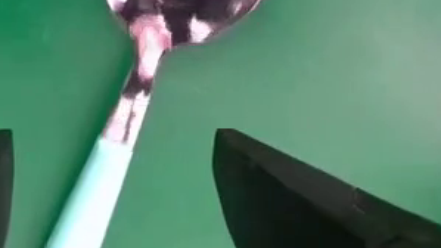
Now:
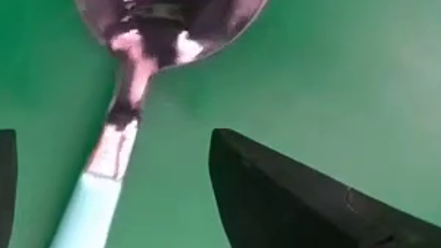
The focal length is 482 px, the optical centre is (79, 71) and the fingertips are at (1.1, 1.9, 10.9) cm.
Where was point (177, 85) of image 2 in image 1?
[185, 65]
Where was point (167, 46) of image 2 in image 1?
[179, 27]
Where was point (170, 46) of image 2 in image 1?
[182, 27]
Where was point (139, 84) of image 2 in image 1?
[152, 60]
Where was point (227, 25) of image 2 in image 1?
[232, 10]
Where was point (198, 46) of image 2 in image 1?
[207, 28]
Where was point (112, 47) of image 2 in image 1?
[129, 26]
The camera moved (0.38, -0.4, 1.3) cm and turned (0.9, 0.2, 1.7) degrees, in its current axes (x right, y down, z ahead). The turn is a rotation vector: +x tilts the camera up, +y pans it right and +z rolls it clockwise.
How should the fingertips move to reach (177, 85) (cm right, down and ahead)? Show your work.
In image 1: (185, 65)
Lens distortion: small
With the camera's turn undone = (185, 65) rotated by (-0.9, -0.2, -1.7) degrees = (183, 69)
Parallax in y = 69 - 85 = -16 px
Pixels from centre = 69 - 71 = -2 px
Depth = (focal length * move down - pixels from centre * move ahead) / parallax = (482 * (-0.4) - (-2) * 1.3) / (-16) = (-192.8 - (-2.6)) / (-16) = -190.2 / (-16) = 11.9 cm
Right of the camera = (x - centre x) * depth / focal length = (177 - 79) * 11.9 / 482 = 2.4 cm
Down from the camera = (y - centre y) * depth / focal length = (85 - 71) * 11.9 / 482 = 0.3 cm
From the fingertips = (right, down, depth) - fingertips = (2.4, 0.3, 11.9) - (1.1, 1.9, 10.9) = (1.3, -1.6, 1.0) cm
Between the fingers? maybe
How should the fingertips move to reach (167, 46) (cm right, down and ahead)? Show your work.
In image 1: (179, 27)
Lens distortion: small
With the camera's turn undone = (179, 27) rotated by (-0.9, -0.2, -1.7) degrees = (176, 32)
Parallax in y = 32 - 46 = -14 px
Pixels from centre = 32 - 71 = -39 px
Depth = (focal length * move down - pixels from centre * move ahead) / parallax = (482 * (-0.4) - (-39) * 1.3) / (-14) = (-192.8 - (-50.7)) / (-14) = -142.1 / (-14) = 10.2 cm
Right of the camera = (x - centre x) * depth / focal length = (167 - 79) * 10.2 / 482 = 1.9 cm
Down from the camera = (y - centre y) * depth / focal length = (46 - 71) * 10.2 / 482 = -0.5 cm
From the fingertips = (right, down, depth) - fingertips = (1.9, -0.5, 10.2) - (1.1, 1.9, 10.9) = (0.8, -2.4, -0.7) cm
Between the fingers? no
